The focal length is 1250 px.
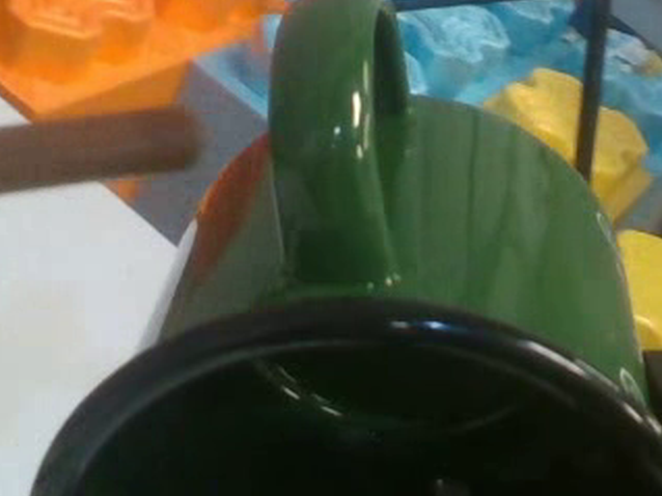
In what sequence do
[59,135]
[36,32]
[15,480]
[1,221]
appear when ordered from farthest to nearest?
[36,32]
[1,221]
[15,480]
[59,135]

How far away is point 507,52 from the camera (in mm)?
1205

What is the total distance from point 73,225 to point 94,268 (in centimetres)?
2.9

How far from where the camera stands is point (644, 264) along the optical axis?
91.7cm

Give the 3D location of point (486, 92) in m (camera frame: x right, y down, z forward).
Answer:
(0.141, -0.142, 1.128)

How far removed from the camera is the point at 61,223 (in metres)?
0.603

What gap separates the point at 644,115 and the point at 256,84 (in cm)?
41.6

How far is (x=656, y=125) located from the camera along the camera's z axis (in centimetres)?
118.4

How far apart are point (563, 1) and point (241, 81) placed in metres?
0.455

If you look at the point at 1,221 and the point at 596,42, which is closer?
the point at 1,221

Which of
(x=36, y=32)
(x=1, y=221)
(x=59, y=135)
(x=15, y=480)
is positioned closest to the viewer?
(x=59, y=135)

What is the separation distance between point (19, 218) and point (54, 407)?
10.9 centimetres

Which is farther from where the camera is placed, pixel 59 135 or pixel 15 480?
pixel 15 480

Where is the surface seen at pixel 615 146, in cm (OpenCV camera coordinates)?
(24.8, -8.9, 108.1)

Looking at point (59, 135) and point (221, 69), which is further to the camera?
point (221, 69)

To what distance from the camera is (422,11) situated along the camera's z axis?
3.586 ft

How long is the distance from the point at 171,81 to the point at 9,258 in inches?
15.52

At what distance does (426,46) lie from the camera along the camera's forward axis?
106.7 centimetres

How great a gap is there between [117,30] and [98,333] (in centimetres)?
37.8

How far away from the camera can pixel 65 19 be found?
2.800 ft

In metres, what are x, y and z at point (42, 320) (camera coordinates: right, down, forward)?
(-0.123, 0.031, 0.553)

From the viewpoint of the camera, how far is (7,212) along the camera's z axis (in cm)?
59.3

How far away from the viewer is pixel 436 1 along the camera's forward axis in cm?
105.1
